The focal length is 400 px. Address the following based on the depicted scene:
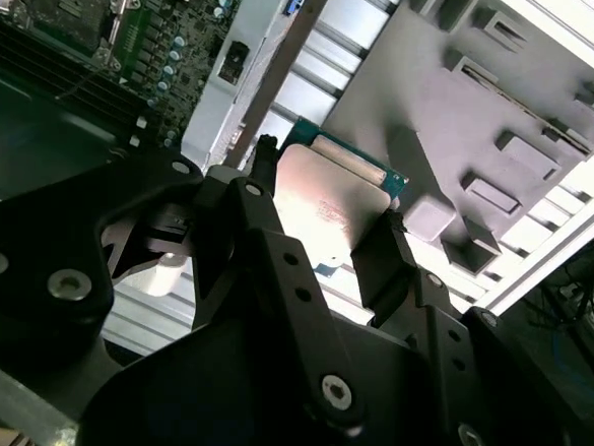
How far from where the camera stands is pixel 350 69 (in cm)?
35.1

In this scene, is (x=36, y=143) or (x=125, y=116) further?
(x=125, y=116)

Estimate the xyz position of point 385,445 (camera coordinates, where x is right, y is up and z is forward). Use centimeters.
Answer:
(1.4, -3.6, 6.4)

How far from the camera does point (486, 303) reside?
471 millimetres

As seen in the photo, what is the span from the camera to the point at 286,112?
14.78 inches

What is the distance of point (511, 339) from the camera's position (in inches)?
4.11

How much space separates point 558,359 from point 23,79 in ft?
6.438

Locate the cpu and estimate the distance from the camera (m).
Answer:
[326,196], 0.145 m

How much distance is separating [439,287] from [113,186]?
0.300ft

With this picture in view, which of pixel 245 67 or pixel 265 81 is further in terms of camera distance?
pixel 265 81

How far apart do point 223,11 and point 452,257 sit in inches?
12.01

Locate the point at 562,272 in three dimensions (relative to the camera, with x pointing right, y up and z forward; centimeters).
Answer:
(89.0, -16.7, 135.0)

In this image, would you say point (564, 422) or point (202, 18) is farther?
point (202, 18)

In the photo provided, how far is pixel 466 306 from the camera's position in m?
0.478

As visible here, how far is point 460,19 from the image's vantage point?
0.932ft

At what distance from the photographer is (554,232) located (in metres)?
0.417

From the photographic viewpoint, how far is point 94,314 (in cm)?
6.0

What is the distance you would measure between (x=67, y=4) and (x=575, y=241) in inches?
20.71
